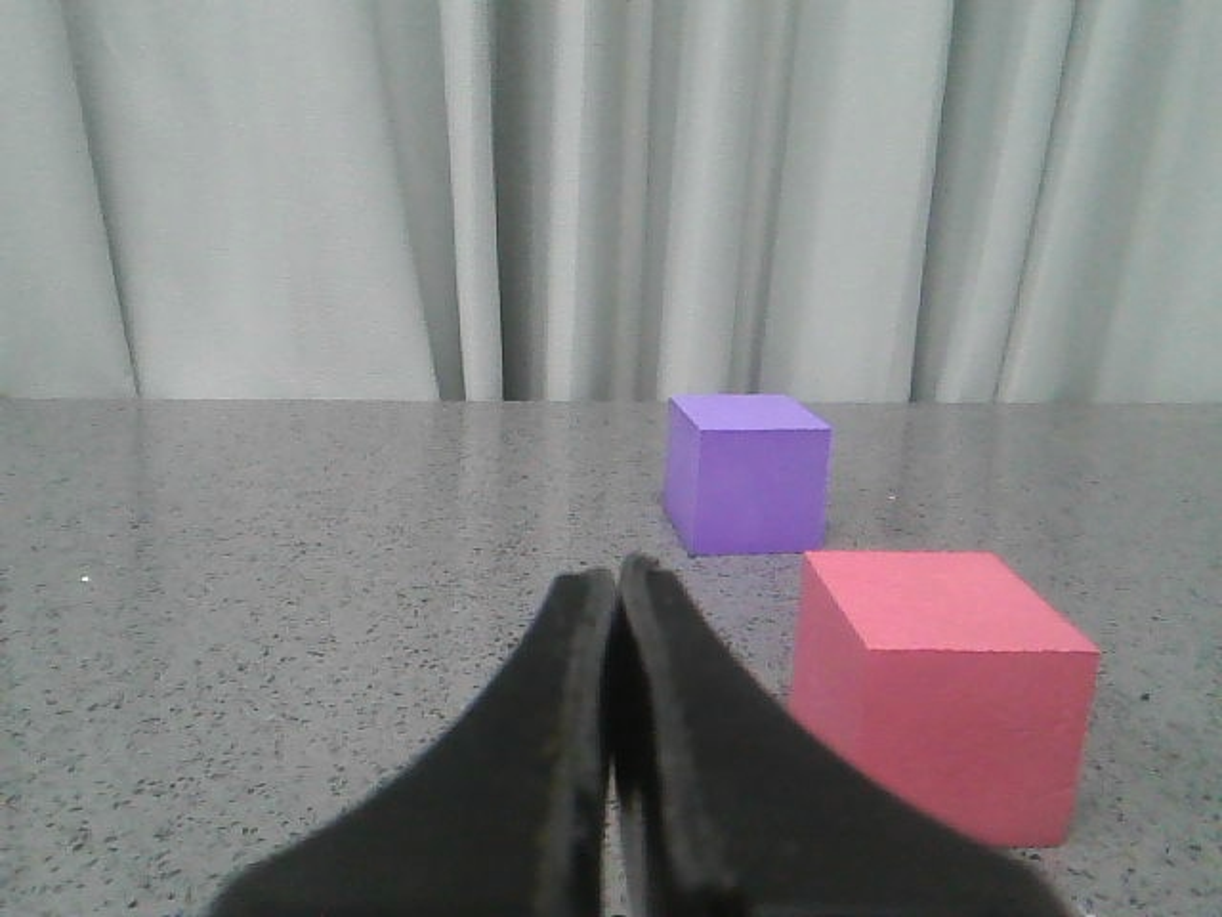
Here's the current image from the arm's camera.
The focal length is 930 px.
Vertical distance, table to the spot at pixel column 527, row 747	5.0 inches
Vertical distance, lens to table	6.8 inches
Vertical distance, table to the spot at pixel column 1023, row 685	1.9 inches
